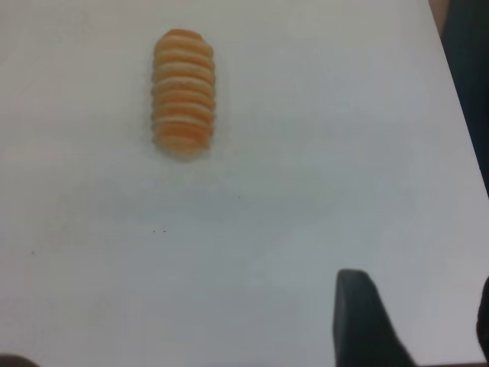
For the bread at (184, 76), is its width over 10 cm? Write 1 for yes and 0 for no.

0

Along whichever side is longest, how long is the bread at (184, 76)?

14.5 cm.

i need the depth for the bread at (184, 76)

48.6 cm.

